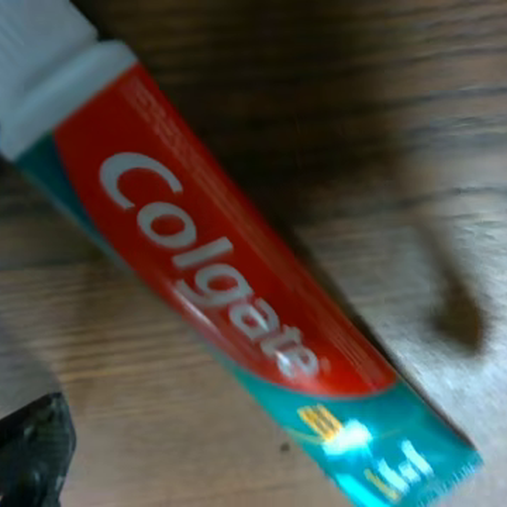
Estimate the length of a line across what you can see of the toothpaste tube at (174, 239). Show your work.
True size ≈ 2.0 cm
Edges: (139, 275), (231, 183)
Apparent size = sqrt((231 - 139)^2 + (275 - 183)^2) = 130 px
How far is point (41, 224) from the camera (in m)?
0.082
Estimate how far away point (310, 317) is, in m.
0.080
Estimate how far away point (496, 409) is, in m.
0.114
